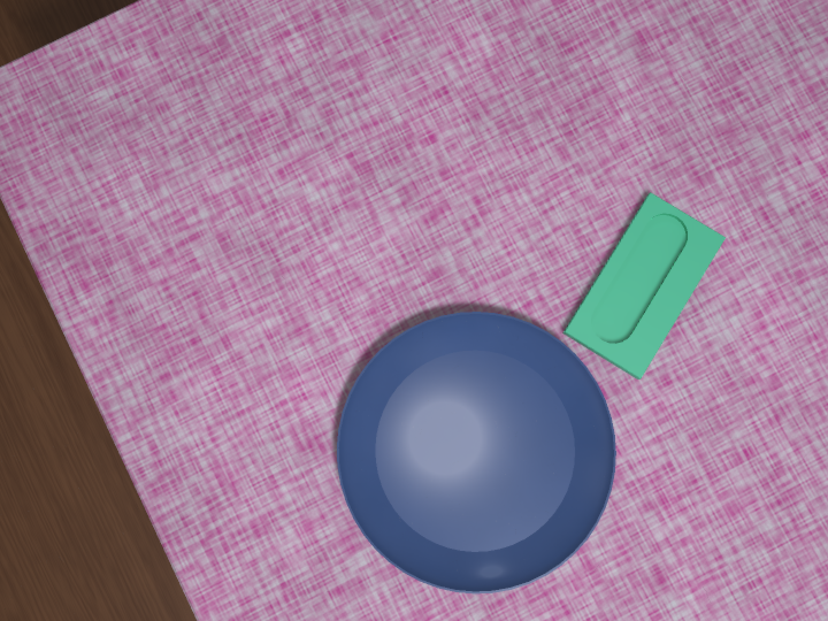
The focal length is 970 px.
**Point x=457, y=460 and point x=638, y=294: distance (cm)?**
16.1

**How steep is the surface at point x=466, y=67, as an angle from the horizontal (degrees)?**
0

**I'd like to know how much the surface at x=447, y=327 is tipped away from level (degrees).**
34

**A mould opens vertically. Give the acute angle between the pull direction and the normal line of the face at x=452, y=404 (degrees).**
0

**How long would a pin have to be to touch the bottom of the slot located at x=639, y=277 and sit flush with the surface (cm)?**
0.5

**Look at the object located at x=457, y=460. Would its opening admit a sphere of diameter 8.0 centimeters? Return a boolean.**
True

